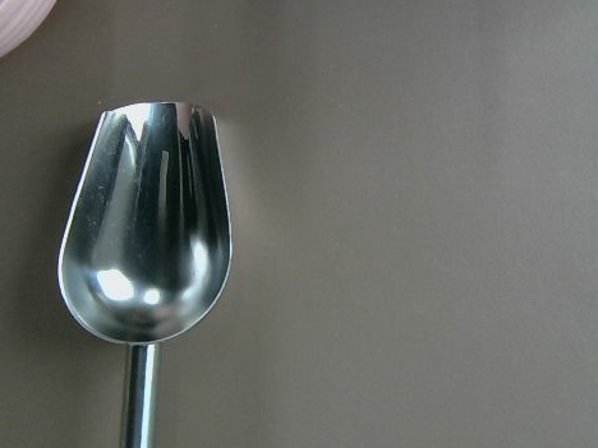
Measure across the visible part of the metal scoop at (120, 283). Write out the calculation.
Actual span ≈ 9.1 cm
Endpoints: (59, 266), (210, 309)
Apparent span = √((210 - 59)² + (309 - 266)²) = 157 px
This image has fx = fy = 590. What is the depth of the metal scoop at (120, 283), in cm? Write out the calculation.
Distance = focal length · actual span / apparent span = 590 · 9.1 / 157 = 34.2 cm
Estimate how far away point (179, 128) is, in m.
0.370
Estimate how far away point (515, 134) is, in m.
0.384
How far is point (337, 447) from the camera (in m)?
0.371
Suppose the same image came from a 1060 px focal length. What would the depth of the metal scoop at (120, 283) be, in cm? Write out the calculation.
Distance = focal length · actual span / apparent span = 1060 · 9.1 / 157 = 61.4 cm
